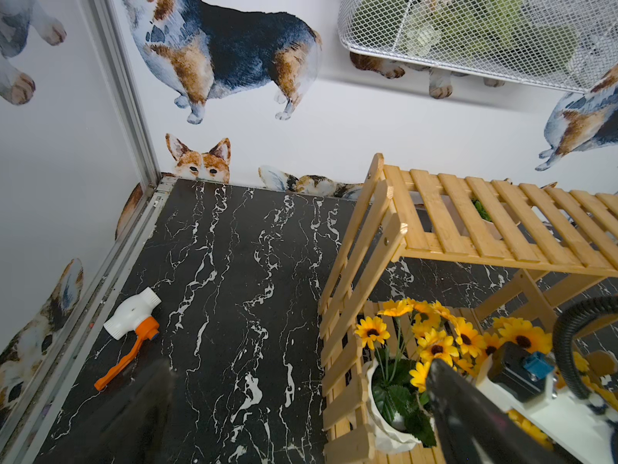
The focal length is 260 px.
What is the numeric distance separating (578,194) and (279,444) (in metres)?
0.44

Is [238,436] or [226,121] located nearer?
[238,436]

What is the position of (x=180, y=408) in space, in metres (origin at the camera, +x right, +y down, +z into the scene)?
(-0.168, 0.216, 0.337)

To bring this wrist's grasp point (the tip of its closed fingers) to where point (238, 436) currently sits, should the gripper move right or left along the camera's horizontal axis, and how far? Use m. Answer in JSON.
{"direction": "left", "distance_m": 0.086}

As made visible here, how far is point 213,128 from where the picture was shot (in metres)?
0.55

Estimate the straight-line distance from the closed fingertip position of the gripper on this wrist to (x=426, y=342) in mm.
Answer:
224

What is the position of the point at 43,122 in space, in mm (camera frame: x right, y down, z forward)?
(-354, -136, 331)

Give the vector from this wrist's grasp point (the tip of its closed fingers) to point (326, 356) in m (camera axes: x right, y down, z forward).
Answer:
(0.028, 0.118, 0.279)

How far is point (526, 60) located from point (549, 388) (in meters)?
0.40

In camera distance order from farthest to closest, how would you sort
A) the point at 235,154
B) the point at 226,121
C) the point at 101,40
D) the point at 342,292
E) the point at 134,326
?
the point at 235,154, the point at 226,121, the point at 101,40, the point at 134,326, the point at 342,292

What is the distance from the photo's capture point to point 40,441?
0.959 ft

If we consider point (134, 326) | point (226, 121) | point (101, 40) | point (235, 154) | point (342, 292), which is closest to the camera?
point (342, 292)

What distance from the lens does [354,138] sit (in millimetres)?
574

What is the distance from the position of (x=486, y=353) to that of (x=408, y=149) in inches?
17.75

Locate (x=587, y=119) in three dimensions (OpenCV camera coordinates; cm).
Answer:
(59.2, -22.4, 56.8)

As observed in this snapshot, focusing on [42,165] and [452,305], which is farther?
[452,305]

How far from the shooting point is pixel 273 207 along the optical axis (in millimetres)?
599

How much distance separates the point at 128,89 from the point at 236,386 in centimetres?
51.6

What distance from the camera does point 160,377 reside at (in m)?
0.08

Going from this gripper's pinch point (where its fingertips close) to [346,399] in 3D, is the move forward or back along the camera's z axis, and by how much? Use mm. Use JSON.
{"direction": "forward", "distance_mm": 177}

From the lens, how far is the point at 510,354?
0.734ft

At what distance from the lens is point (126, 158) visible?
20.68 inches

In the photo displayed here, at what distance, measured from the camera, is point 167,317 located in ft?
1.33

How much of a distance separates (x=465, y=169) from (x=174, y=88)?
2.196 feet

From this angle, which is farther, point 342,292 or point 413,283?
point 413,283

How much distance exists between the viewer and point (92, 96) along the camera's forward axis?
0.41 metres

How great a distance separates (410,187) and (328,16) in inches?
13.53
